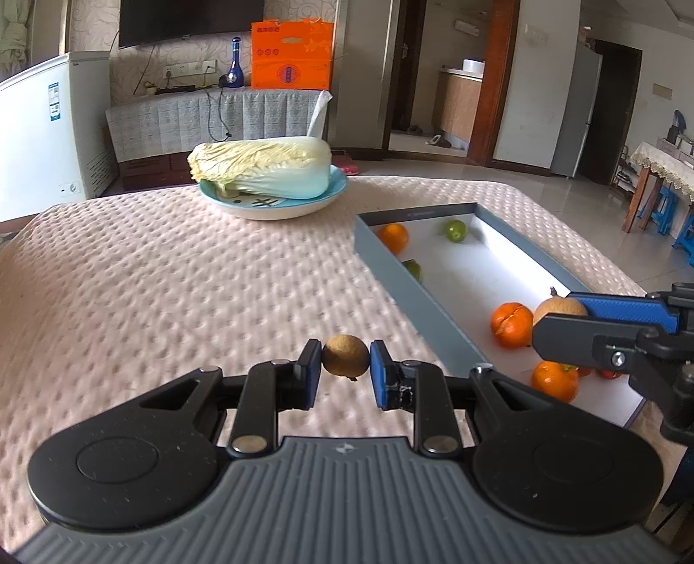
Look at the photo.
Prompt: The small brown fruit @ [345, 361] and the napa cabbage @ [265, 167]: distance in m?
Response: 0.311

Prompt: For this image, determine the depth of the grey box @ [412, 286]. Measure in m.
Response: 0.247

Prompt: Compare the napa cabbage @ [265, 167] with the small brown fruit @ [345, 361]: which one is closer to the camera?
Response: small brown fruit

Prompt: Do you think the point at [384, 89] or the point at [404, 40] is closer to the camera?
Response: point at [384, 89]

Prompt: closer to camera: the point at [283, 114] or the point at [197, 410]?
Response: point at [197, 410]

